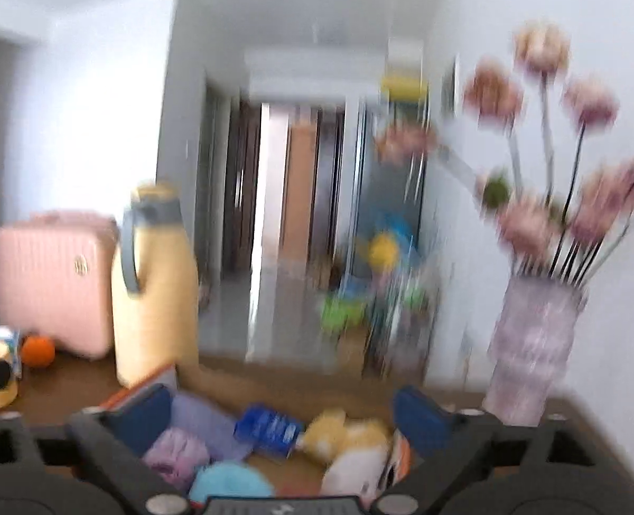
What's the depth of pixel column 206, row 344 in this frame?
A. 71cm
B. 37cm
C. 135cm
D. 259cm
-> D
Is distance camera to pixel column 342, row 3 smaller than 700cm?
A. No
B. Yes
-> B
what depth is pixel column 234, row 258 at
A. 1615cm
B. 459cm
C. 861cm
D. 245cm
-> B
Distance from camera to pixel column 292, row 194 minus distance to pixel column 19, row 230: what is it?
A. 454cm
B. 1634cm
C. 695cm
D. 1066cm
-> A
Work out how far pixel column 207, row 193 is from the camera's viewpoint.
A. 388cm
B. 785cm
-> A
